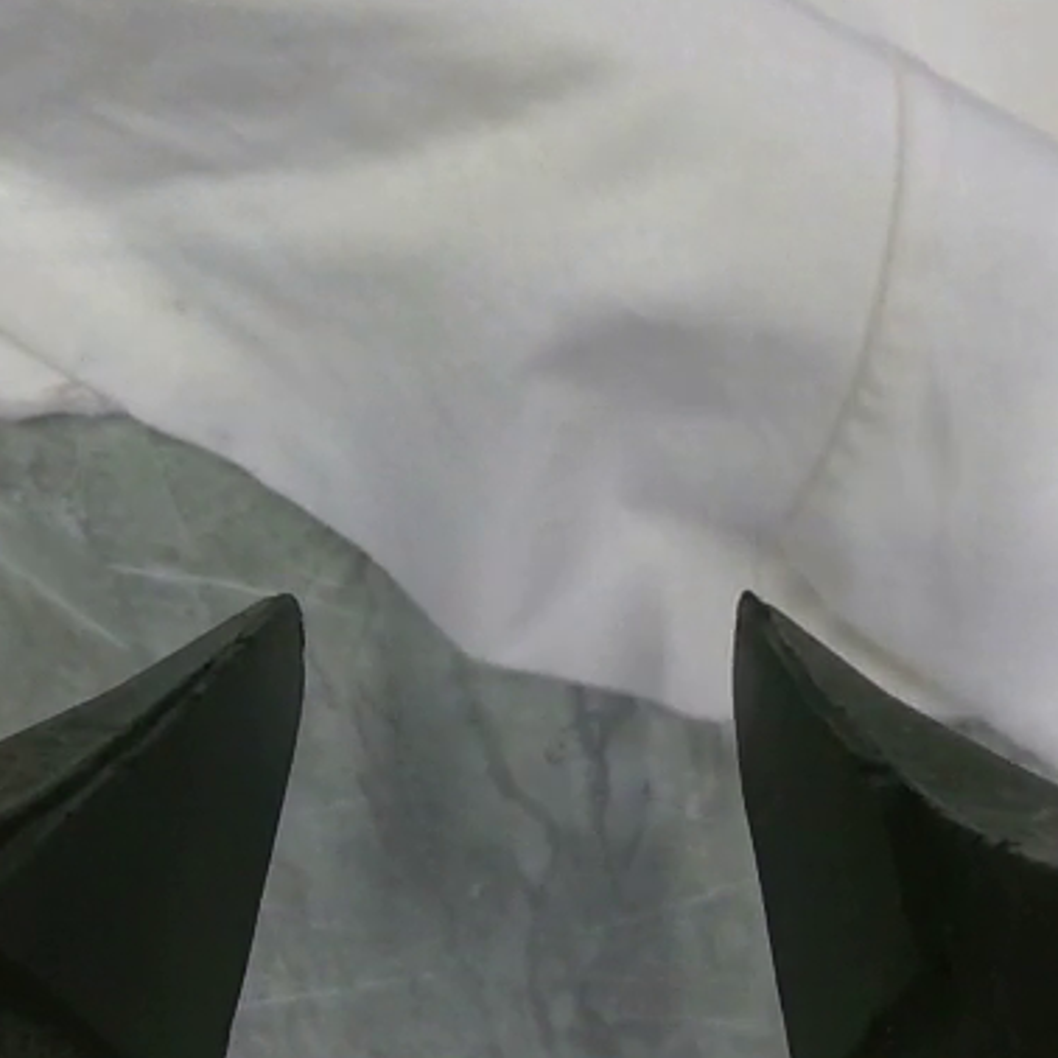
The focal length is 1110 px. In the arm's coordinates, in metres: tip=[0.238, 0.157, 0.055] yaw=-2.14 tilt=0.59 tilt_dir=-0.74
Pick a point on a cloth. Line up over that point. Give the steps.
Cloth: pixel (1037, 110)
Spot straight below the gripper: (493, 518)
Error right in the image ≈ 0.090 m
Error up in the image ≈ 0.068 m
Image right, in the arm's axes = (cos(yaw), sin(yaw)) = (cos(-2.14), sin(-2.14)) = (-0.539, -0.842)
Image up, in the arm's axes = (-sin(yaw), cos(yaw)) = (0.842, -0.539)
Move = error right × image right + error up × image up = 0.090 × (-0.539, -0.842) + 0.068 × (0.842, -0.539) = (0.009, -0.112) m
New position = tip + move = (0.238, 0.157) + (0.009, -0.112) = (0.247, 0.045) m
Distance to move = √(0.009² + (-0.112)²) = 0.112 m
Lined up before the move (within 0.02 m)? 0.112 ≥ 0.02, so no
